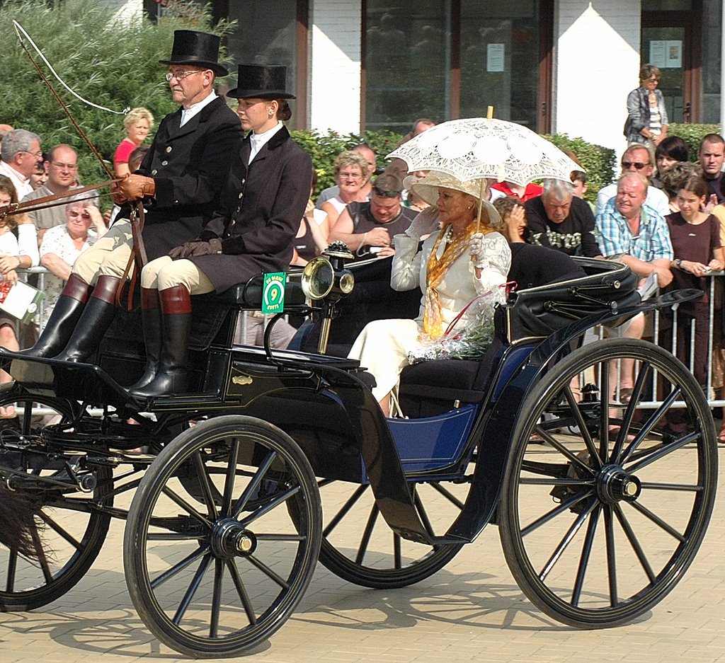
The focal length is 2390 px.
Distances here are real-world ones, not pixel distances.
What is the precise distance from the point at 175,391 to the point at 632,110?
60.3ft

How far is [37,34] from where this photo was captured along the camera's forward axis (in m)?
23.2

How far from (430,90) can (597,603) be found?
21.0m

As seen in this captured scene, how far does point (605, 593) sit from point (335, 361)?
1863mm

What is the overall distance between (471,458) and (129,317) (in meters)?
1.39

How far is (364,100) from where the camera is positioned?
29.7 meters

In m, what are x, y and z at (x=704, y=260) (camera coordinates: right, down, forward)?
(2.18, -0.45, 15.23)

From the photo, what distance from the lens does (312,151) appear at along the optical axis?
2625 centimetres

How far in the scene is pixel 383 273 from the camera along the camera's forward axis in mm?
9920

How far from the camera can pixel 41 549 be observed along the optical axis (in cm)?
818

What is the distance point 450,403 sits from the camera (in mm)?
9000

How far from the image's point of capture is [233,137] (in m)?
9.16

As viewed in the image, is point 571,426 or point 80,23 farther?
point 80,23

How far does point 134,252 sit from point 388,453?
3.71ft

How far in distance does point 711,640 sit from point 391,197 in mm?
7029

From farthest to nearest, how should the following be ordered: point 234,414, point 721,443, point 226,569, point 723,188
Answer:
1. point 723,188
2. point 721,443
3. point 226,569
4. point 234,414

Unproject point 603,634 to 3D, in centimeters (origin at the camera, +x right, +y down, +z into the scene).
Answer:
(89, 111, 879)

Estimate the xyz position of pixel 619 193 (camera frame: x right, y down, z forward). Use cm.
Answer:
(164, -88, 1525)

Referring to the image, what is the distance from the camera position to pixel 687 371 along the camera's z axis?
916 centimetres

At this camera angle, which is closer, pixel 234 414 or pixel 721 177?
pixel 234 414

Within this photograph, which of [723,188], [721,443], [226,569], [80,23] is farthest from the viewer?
[80,23]

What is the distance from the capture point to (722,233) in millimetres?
15520

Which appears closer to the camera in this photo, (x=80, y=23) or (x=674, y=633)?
(x=674, y=633)
